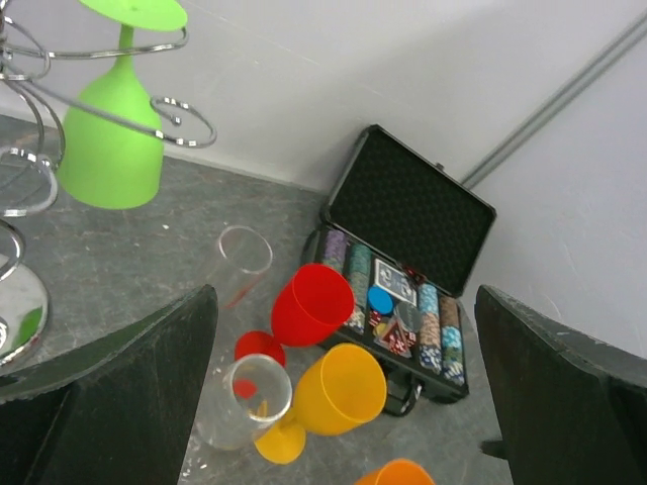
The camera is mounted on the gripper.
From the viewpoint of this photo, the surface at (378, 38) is 68.4 cm away.
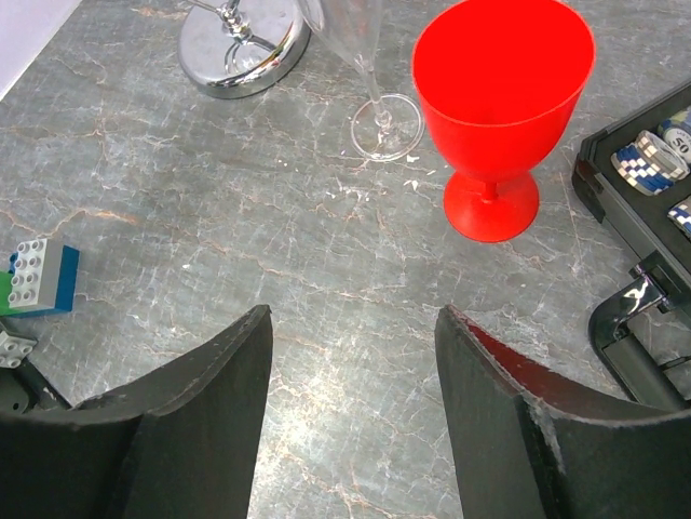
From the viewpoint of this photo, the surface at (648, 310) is 32.0 cm away.
